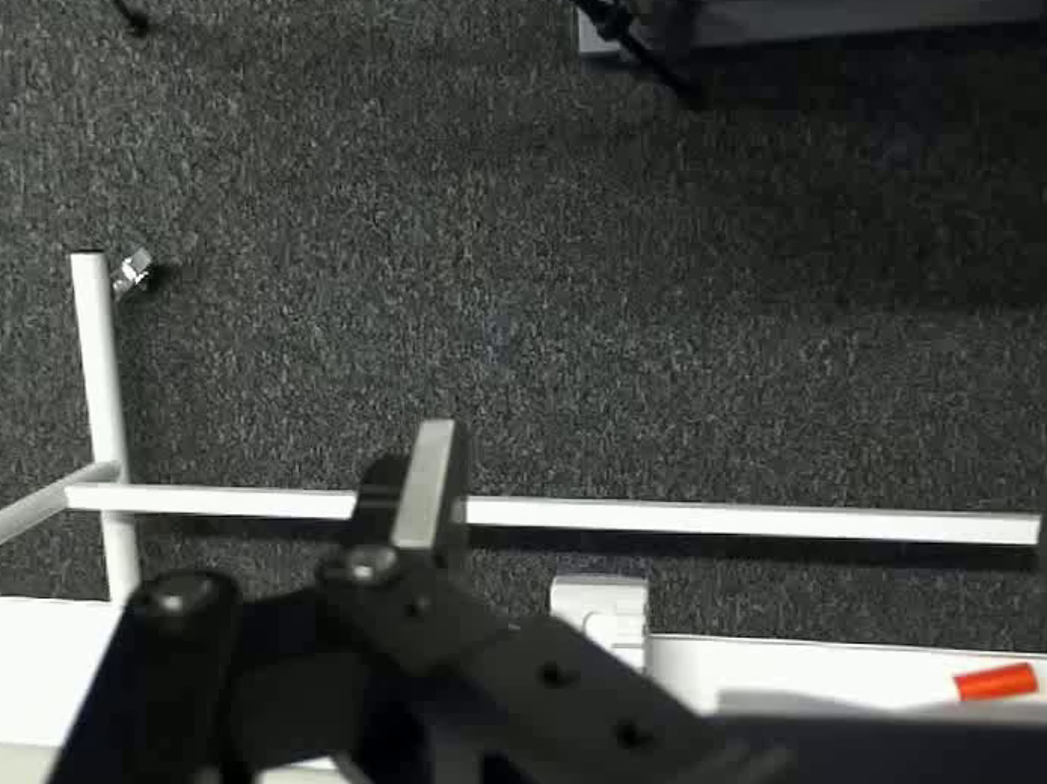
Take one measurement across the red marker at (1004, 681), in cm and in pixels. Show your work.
True size ≈ 4.4 cm
Edge pixels: (955, 691), (1036, 675)
Size in pixels = √((1036 - 955)² + (691 - 675)²) = 83 px
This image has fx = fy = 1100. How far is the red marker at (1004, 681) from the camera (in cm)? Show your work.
Depth = focal length · true size / size in pixels = 1100 · 4.4 / 83 = 58.3 cm
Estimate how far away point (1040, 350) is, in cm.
118.6
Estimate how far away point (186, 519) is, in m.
1.425
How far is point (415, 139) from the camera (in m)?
1.234
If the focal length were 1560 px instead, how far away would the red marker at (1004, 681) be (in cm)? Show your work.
Depth = focal length · true size / size in pixels = 1560 · 4.4 / 83 = 82.7 cm
